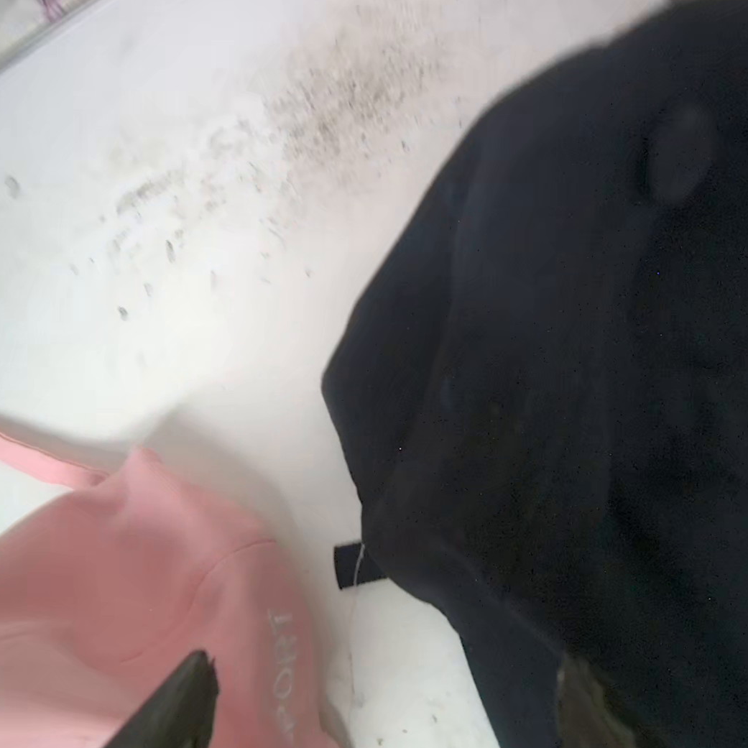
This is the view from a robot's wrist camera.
To face the black cap near (733, 172) head-on, the hand should translate 0.07 metres to the right and 0.08 metres up.
Only counting the approach direction, the black cap near (733, 172) is forward of the fingertip plane by 0.04 metres.
